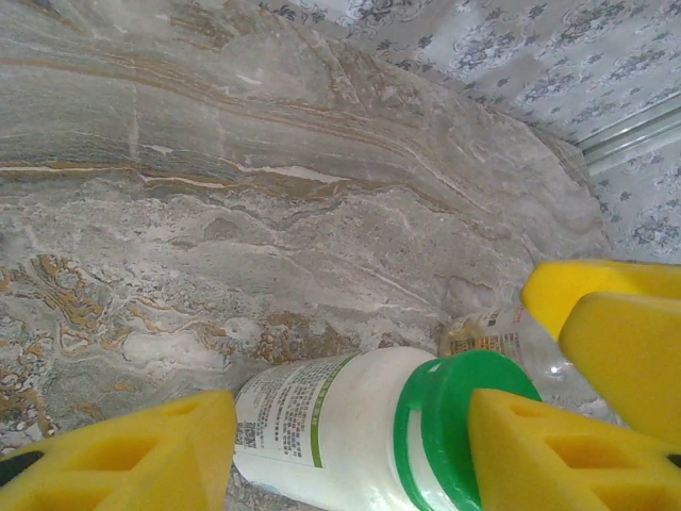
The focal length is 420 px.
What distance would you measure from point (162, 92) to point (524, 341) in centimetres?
21.7

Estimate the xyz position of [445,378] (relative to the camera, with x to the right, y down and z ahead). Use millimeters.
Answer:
(23, 29, 98)

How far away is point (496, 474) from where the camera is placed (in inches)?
3.02

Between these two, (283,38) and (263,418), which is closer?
(263,418)

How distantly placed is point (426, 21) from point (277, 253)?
22.3 cm

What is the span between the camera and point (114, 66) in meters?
0.18

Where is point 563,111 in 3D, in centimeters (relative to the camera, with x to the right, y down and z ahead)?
(25.3, -16.8, 48.1)

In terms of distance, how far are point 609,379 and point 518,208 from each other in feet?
1.06

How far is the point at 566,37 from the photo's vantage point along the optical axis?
0.36 meters

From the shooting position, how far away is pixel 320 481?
0.396ft

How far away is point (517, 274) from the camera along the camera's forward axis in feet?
1.13

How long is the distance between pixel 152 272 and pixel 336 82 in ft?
0.57

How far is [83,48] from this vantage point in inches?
6.91

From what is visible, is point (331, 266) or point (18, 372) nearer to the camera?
point (18, 372)

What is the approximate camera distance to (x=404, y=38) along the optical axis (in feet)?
1.06

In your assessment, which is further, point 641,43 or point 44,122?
point 641,43

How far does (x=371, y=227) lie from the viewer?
0.25 metres

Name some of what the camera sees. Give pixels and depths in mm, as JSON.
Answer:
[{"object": "green-capped bottle", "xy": [362, 448], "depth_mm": 108}]
